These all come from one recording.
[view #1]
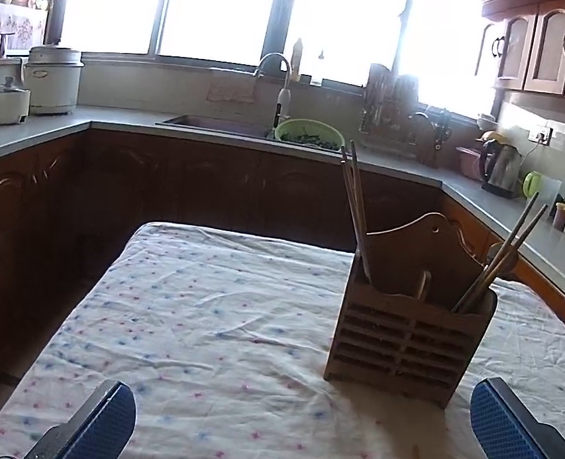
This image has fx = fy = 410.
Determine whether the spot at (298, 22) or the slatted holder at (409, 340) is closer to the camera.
slatted holder at (409, 340)
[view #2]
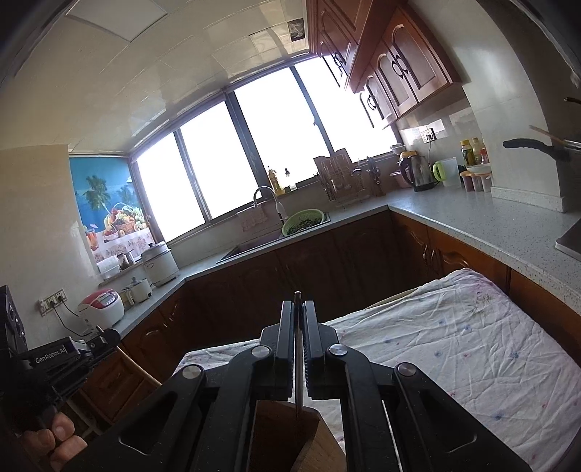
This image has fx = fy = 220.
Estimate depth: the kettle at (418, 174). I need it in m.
1.16
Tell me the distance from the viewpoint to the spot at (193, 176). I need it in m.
1.99
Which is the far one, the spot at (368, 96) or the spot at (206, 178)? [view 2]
spot at (206, 178)
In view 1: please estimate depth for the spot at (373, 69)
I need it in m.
1.85
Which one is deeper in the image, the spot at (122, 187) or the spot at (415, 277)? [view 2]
spot at (122, 187)
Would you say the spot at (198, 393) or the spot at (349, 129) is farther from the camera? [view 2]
spot at (349, 129)
